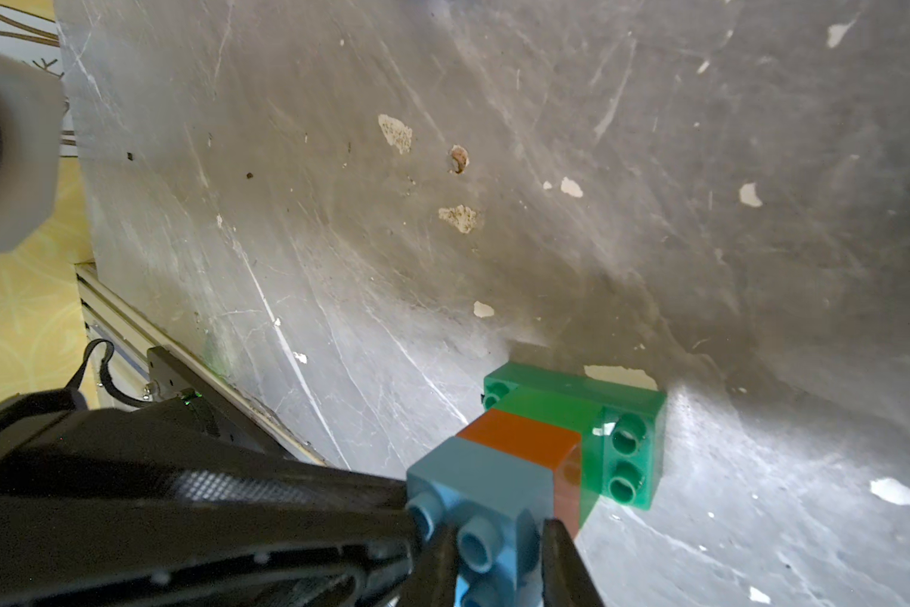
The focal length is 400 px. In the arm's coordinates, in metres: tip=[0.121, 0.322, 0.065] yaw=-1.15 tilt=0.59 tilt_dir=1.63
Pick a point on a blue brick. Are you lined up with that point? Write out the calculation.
Blue brick: at (475, 488)
Spot straight below the gripper: (493, 542)
Gap right in the image ≈ -0.003 m
Gap up in the image ≈ 0.016 m
Image right, in the arm's axes = (cos(yaw), sin(yaw)) = (cos(-1.15), sin(-1.15)) = (0.408, -0.913)
Image up, in the arm's axes = (-sin(yaw), cos(yaw)) = (0.913, 0.408)
Move = gap right · image right + gap up · image up = -0.003 · (0.408, -0.913) + 0.016 · (0.913, 0.408) = (0.013, 0.009) m
New position = tip + move = (0.121, 0.322) + (0.013, 0.009) = (0.134, 0.331) m
Distance to move = √(0.013² + 0.009²) = 0.016 m
Lined up (within 0.02 m)? 0.016 < 0.02, so yes
